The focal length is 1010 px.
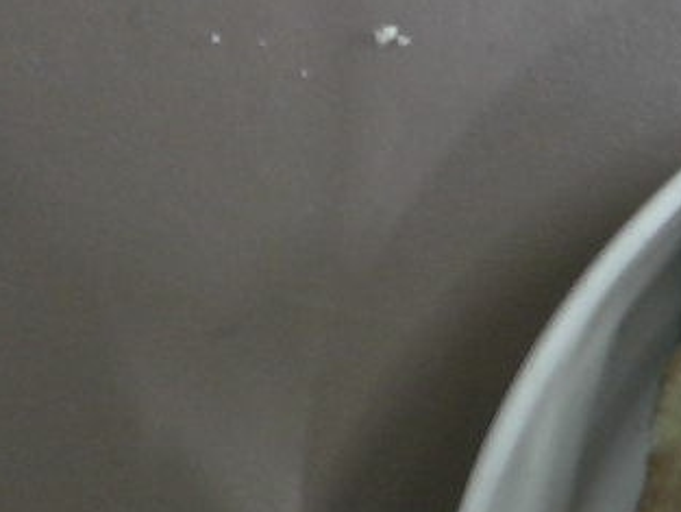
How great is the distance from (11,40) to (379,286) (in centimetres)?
6.3

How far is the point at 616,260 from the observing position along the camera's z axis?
149 mm

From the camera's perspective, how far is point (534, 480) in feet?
0.49

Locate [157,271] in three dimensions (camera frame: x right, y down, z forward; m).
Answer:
(-0.026, 0.002, 0.147)

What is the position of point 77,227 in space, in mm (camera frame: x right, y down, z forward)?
(-37, -4, 144)

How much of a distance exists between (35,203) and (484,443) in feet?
0.25

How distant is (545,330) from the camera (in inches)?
6.33

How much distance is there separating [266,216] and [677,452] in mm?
67

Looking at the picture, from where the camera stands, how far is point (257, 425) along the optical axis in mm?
154

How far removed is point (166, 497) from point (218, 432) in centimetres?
1.2

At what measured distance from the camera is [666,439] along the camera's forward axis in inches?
5.61

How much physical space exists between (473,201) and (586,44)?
30 millimetres

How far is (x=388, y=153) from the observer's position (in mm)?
151

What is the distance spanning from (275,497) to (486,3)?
81mm

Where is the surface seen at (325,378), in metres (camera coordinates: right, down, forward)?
(-0.002, 0.018, 0.155)

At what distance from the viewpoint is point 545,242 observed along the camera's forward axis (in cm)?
15.9

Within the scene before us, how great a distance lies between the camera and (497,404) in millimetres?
162

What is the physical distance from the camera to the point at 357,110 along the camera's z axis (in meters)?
0.15
